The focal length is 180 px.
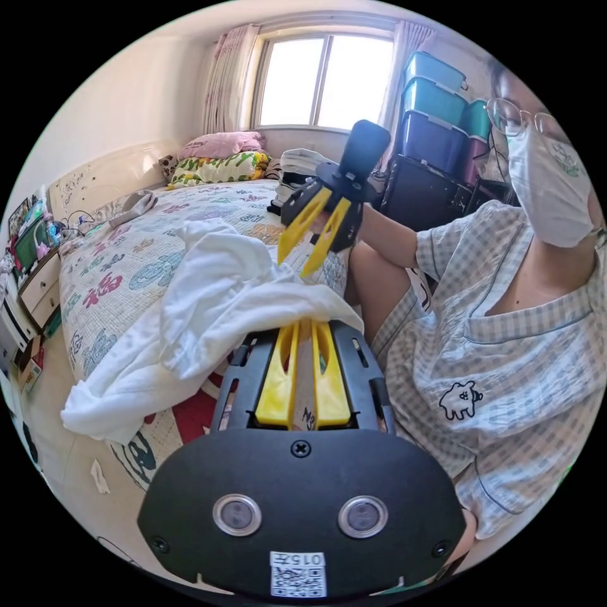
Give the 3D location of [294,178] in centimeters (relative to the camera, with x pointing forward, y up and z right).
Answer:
(51.1, 44.6, -4.5)

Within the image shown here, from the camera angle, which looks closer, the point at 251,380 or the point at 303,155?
the point at 251,380

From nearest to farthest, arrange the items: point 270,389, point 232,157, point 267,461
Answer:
point 267,461 → point 270,389 → point 232,157

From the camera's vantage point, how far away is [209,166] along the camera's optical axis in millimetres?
1240

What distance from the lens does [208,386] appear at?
7.04 inches

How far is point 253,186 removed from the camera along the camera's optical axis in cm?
97.8

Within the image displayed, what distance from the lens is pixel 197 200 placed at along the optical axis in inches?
28.67

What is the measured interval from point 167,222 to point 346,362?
0.763 m

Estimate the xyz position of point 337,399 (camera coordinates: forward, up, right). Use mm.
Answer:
(67, -37, 12)

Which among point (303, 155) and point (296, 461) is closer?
point (296, 461)

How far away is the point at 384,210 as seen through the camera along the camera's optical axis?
1.132 meters

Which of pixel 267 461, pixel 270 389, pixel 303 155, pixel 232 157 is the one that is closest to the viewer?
pixel 267 461

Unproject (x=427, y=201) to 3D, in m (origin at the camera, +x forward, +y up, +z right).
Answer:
(0.951, 0.765, 0.854)

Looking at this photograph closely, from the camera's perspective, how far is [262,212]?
61.1cm

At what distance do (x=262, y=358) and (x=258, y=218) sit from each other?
0.594 metres

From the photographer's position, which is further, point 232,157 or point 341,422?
point 232,157

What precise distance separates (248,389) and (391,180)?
1424 mm

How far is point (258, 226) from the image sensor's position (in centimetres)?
49.4

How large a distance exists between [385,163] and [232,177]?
139.7cm

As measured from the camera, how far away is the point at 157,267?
0.995 feet

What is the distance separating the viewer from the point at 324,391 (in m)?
0.070

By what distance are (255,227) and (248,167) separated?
4.460ft

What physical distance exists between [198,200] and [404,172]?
130.2 cm
